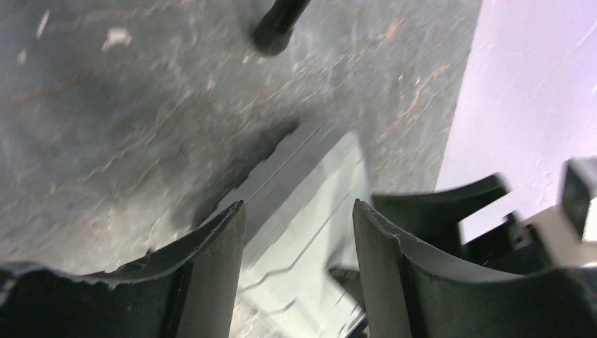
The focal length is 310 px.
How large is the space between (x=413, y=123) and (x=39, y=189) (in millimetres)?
362

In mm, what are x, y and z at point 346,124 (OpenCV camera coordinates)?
(37, -40, 266)

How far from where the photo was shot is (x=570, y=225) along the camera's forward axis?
7.73 inches

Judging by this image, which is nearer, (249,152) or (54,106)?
(54,106)

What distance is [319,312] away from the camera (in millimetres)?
224

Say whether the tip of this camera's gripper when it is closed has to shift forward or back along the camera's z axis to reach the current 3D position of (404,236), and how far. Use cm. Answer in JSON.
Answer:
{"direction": "back", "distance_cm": 5.1}

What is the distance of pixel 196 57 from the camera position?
0.147m

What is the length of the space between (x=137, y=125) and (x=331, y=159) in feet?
0.336

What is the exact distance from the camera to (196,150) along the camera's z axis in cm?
16.2

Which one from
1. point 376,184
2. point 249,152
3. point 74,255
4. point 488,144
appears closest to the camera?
point 74,255

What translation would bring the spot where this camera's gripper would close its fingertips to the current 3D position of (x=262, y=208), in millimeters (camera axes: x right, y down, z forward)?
(-19, 2, 12)

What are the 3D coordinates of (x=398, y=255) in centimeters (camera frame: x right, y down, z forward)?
(2.6, 2.3, 8.2)

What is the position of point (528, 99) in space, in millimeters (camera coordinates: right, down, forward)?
(353, -112, 475)

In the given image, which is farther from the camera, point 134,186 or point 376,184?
point 376,184

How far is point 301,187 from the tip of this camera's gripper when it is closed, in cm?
2.1

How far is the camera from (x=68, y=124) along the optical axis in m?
0.117

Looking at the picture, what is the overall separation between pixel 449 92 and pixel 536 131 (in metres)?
0.163

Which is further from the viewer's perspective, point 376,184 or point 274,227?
point 376,184

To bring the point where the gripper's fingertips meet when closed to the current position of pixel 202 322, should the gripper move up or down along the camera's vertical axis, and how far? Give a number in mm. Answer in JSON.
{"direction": "down", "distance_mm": 23}

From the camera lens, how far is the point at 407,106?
0.353 meters

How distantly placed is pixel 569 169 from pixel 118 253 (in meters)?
0.269

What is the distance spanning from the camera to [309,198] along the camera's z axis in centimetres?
17.3

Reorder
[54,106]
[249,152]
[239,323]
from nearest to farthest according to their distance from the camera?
[54,106], [249,152], [239,323]

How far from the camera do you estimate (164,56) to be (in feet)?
0.445

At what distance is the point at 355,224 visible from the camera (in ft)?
0.453

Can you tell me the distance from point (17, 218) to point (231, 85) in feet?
0.353

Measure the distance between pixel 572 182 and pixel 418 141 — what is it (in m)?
0.229
